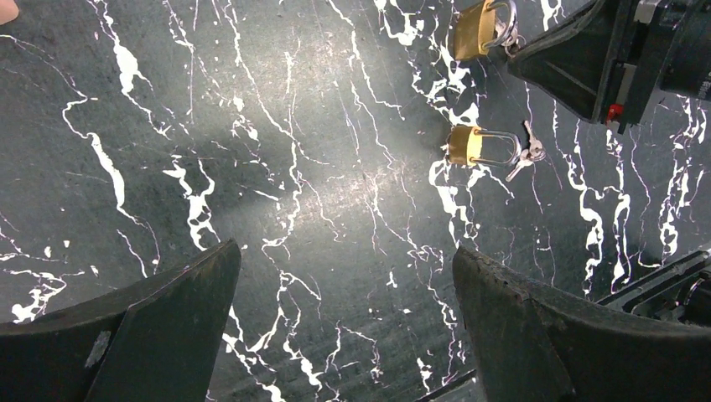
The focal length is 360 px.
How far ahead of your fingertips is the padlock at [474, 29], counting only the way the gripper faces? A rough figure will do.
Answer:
Close to 0.18 metres.
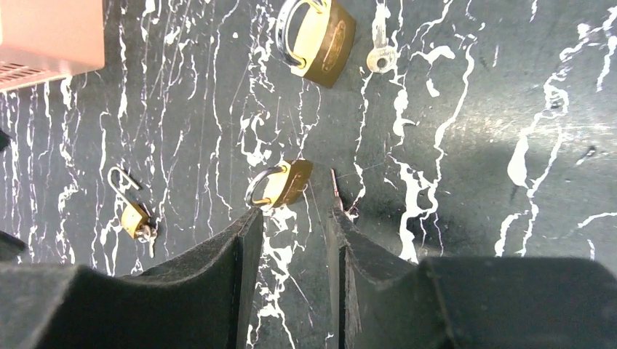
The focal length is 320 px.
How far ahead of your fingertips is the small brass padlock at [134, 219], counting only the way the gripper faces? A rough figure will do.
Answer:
Close to 0.10 metres.
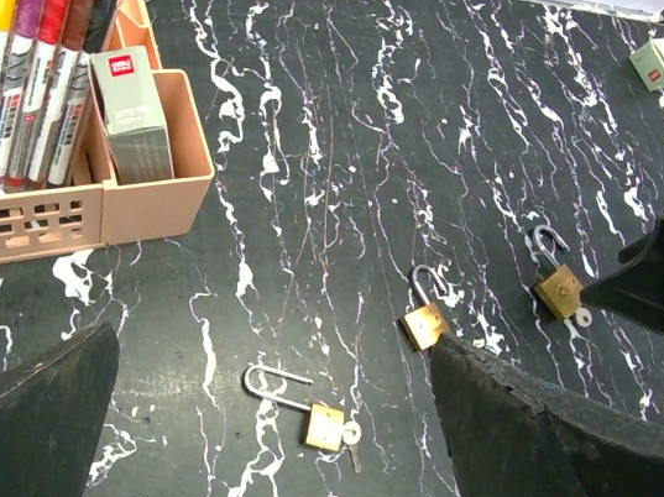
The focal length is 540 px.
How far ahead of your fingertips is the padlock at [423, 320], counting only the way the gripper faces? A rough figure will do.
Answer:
Close to 0.17 metres.
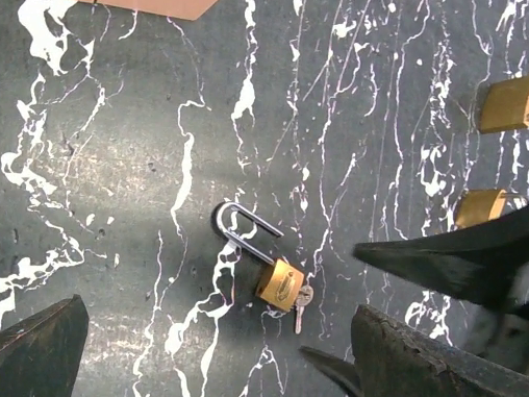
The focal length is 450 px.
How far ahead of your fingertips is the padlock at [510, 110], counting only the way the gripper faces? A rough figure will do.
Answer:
Close to 0.25 metres.
